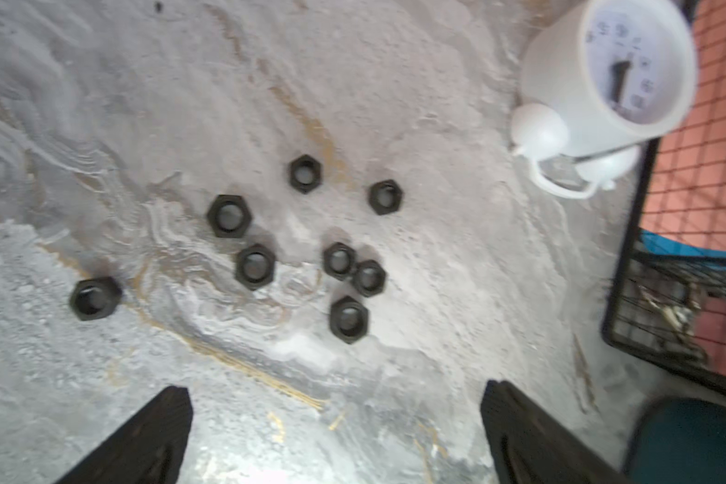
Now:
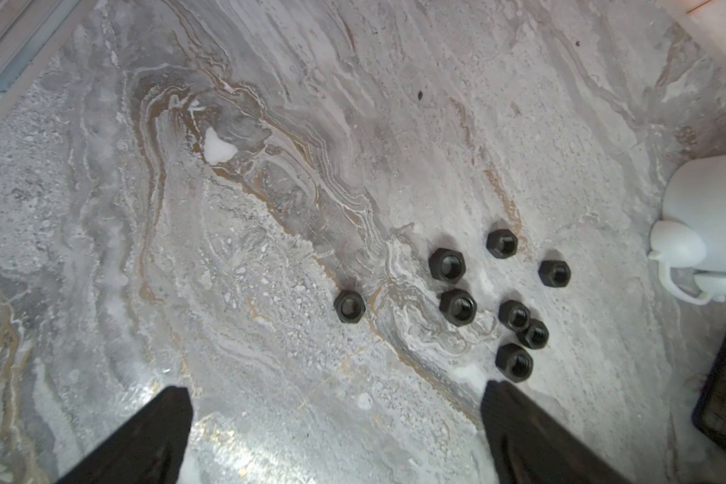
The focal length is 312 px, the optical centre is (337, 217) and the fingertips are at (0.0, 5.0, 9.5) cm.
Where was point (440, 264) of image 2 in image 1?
[217, 217]
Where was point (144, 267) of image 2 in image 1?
out of view
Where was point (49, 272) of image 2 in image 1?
out of view
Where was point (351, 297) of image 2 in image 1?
[90, 286]
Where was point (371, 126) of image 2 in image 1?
[93, 58]
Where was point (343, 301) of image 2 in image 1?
[78, 294]
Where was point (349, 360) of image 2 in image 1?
[119, 366]
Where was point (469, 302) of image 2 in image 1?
[264, 256]
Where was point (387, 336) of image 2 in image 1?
[168, 323]
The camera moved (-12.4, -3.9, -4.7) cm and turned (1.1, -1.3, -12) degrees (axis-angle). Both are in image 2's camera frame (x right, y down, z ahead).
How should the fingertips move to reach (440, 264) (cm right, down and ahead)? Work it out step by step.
Match in image 1: (217, 217)
Lens distortion: small
With the camera's turn undone = (217, 217) rotated by (-1.1, 1.3, 12) degrees = (227, 199)
Parallax in x = 227 − 440 = -213 px
Pixels from centre = 227 − 337 = -110 px
Depth = (focal length × move right − pixels from centre × move ahead) ÷ parallax = (312 × (-12.4) − (-110) × (-4.7)) ÷ (-213) = (-3868.8 − 517) ÷ (-213) = -4385.8 ÷ (-213) = 20.6 cm
Right of the camera ≈ 6.9 cm
Down from the camera ≈ 2.9 cm
From the fingertips = (right, down, depth) − fingertips = (6.9, 2.9, 20.6) − (0.0, 5.0, 9.5) = (6.9, -2.1, 11.1) cm
Between the fingers? no
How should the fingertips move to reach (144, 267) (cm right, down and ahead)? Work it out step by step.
Match in image 1: out of view, so can't triangulate
Depth by eye ≈ 18.2 cm
Right of the camera ≈ -11.2 cm
Down from the camera ≈ 2.7 cm
From the fingertips = (right, down, depth) − fingertips = (-11.2, 2.7, 18.2) − (0.0, 5.0, 9.5) = (-11.2, -2.3, 8.7) cm
Between the fingers? no
